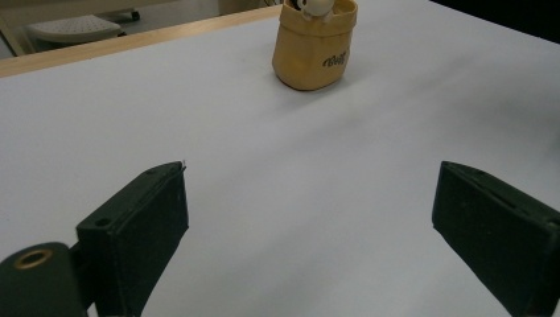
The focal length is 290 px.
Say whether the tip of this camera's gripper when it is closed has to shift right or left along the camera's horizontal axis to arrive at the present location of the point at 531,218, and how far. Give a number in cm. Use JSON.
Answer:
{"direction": "right", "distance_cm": 4.7}

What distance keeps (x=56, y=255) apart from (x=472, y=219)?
0.328ft

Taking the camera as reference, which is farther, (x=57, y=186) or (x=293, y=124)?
(x=293, y=124)

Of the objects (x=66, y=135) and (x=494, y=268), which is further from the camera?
(x=66, y=135)

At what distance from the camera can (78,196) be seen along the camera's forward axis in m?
0.201

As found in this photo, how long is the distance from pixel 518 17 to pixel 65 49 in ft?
2.645

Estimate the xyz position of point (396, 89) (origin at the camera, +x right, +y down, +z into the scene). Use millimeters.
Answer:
(132, -79, 325)

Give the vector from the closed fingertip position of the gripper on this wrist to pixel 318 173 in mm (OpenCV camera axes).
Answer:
(21, 5, 114)

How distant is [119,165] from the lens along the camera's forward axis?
222 millimetres

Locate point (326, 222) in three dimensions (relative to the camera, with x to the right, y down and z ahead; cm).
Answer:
(3.2, 4.4, 19.7)

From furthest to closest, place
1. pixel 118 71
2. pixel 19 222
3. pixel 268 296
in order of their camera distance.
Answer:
1. pixel 118 71
2. pixel 19 222
3. pixel 268 296

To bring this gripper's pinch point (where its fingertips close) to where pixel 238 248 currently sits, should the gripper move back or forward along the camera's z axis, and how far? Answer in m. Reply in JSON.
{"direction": "forward", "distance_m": 0.066}

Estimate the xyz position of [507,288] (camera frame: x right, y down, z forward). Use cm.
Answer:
(5.6, 3.2, 7.1)

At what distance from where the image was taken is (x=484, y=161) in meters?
0.248

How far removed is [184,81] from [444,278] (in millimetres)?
294

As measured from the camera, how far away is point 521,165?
0.810ft

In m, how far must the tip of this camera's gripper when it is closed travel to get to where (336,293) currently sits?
0.089

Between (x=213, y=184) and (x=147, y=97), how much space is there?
138 mm

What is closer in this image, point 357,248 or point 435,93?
point 357,248

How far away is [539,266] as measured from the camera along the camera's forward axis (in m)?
0.062

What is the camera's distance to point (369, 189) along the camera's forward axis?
22.0cm

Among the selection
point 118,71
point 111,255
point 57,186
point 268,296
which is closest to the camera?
point 111,255

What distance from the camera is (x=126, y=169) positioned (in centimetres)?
22.0

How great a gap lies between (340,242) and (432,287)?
59 mm

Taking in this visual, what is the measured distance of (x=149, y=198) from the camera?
66 mm

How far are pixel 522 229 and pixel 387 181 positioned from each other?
16.3 centimetres

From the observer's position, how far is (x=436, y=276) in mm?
174
